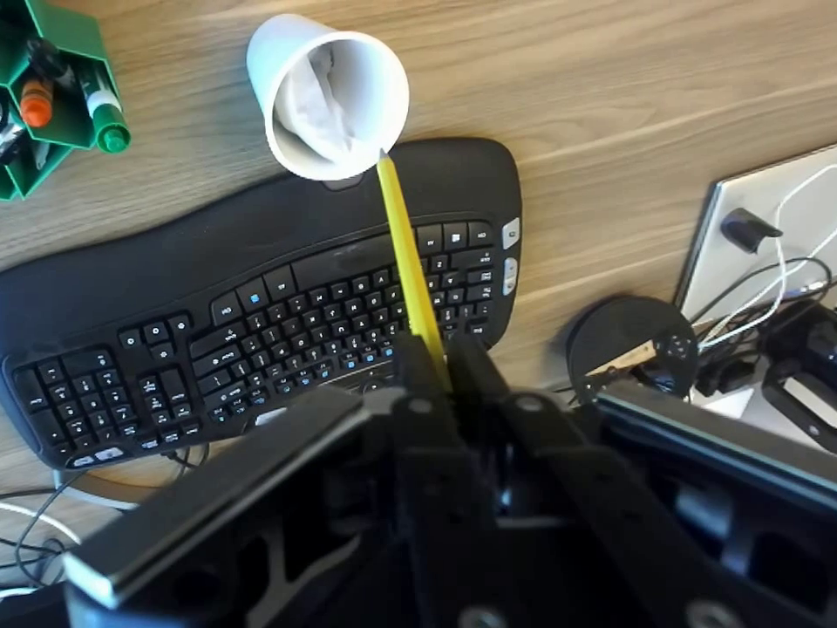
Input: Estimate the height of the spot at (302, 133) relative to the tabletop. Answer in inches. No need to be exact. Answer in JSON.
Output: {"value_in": 4}
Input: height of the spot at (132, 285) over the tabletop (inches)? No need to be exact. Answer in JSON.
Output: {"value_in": 1}
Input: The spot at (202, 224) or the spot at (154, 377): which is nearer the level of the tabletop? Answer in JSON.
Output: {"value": "spot at (202, 224)"}
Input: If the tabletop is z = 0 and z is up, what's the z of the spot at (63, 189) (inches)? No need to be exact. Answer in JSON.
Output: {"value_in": 0}
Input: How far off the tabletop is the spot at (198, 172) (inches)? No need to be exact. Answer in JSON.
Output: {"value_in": 0}
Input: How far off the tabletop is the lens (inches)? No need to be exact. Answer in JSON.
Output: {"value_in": 18}
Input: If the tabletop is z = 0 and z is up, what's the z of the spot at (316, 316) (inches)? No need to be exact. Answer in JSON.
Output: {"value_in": 2}
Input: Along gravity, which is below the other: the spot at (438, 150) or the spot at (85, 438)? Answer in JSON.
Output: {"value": "spot at (438, 150)"}
